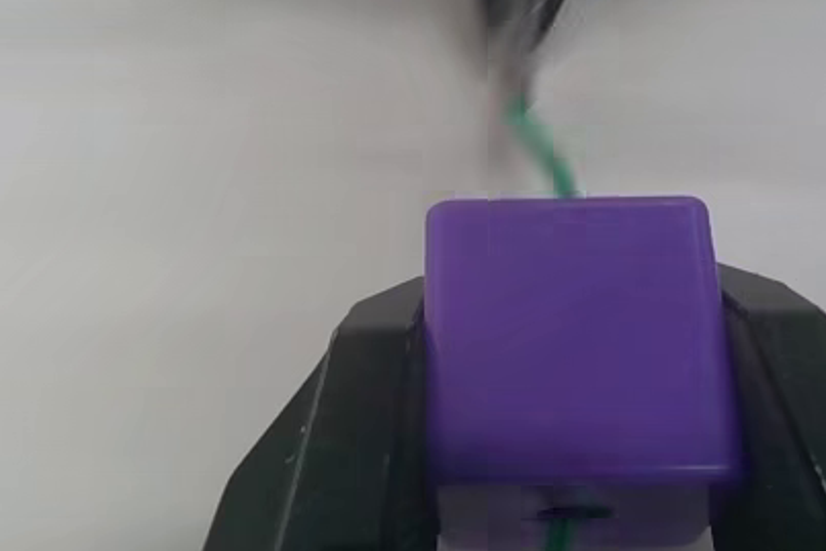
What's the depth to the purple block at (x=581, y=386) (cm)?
7.2
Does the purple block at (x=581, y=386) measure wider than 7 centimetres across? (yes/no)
No
